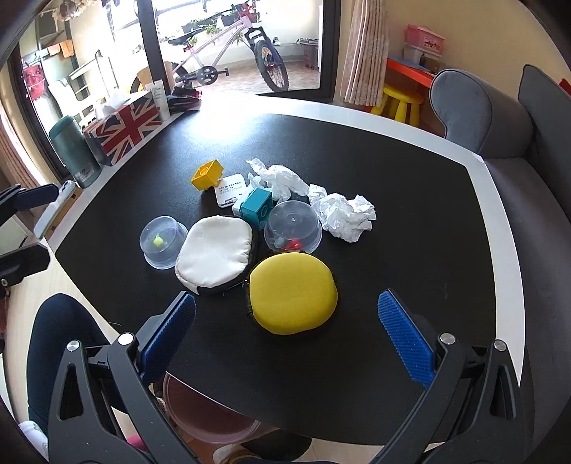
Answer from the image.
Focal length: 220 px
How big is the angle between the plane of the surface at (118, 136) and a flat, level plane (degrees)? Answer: 89
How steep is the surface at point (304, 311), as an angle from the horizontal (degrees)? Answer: 4
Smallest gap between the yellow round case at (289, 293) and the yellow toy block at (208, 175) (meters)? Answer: 0.129
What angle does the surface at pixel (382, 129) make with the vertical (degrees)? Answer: 90
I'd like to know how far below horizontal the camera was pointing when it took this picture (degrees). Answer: 55
